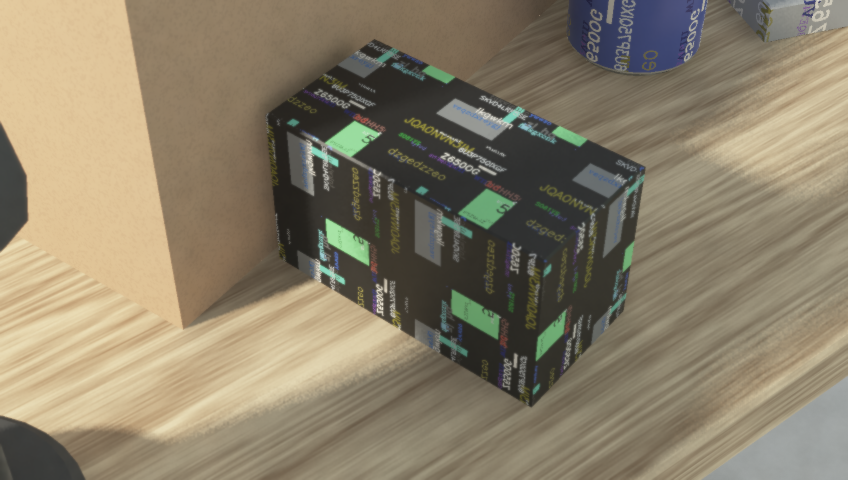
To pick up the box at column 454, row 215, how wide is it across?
~9.8 centimeters.
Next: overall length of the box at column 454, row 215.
~15.4 centimeters.
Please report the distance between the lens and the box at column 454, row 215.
~45.4 centimeters.
